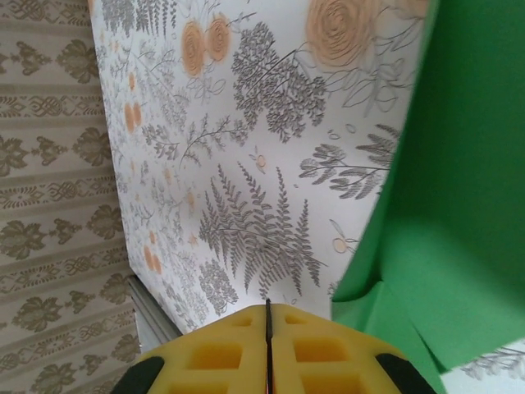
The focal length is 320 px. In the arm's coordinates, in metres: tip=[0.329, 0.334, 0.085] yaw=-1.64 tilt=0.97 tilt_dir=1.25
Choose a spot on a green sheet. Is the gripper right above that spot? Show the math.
Green sheet: at (444, 241)
Spot straight below the gripper: (405, 257)
Offset right in the image ≈ 0.014 m
Offset up in the image ≈ 0.011 m
Image right, in the arm's axes = (cos(yaw), sin(yaw)) = (cos(-1.64), sin(-1.64)) = (-0.069, -0.998)
Image up, in the arm's axes = (-sin(yaw), cos(yaw)) = (0.998, -0.069)
Move = offset right × image right + offset up × image up = 0.014 × (-0.069, -0.998) + 0.011 × (0.998, -0.069) = (0.010, -0.015) m
Target = tip + move = (0.329, 0.334) + (0.010, -0.015) = (0.339, 0.319) m
Distance to move = √(0.010² + (-0.015)²) = 0.018 m
Lined up (within 0.02 m)? 0.018 < 0.02, so yes
